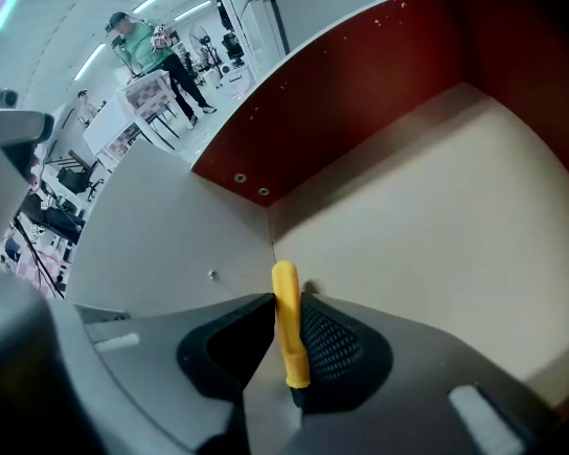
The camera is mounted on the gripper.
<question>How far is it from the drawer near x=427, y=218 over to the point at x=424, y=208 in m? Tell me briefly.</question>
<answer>Taking depth into account, the drawer near x=427, y=218 and the point at x=424, y=208 are 0.007 m apart.</answer>
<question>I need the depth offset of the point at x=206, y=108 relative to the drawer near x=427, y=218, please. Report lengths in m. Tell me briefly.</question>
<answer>The point at x=206, y=108 sits deeper in the scene than the drawer near x=427, y=218, by 1.699 m.</answer>
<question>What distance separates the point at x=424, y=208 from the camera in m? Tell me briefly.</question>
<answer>From the lens, the point at x=424, y=208 is about 0.092 m away.</answer>
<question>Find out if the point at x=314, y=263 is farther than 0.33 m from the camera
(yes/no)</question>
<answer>No.</answer>
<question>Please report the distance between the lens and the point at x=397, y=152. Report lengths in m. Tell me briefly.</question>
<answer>The point at x=397, y=152 lies at roughly 0.108 m from the camera.</answer>
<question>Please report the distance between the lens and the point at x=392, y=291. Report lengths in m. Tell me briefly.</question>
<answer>From where the picture was taken, the point at x=392, y=291 is about 0.095 m away.</answer>
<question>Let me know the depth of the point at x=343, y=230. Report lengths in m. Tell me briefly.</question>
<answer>The distance between the lens and the point at x=343, y=230 is 0.124 m.</answer>
